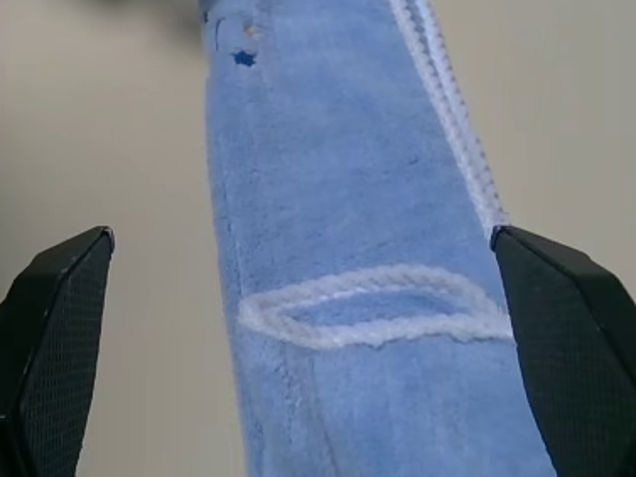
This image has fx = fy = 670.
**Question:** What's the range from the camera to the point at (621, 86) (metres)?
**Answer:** around 0.29 m

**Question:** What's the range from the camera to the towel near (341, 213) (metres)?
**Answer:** around 0.27 m

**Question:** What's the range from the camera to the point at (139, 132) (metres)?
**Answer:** around 0.32 m

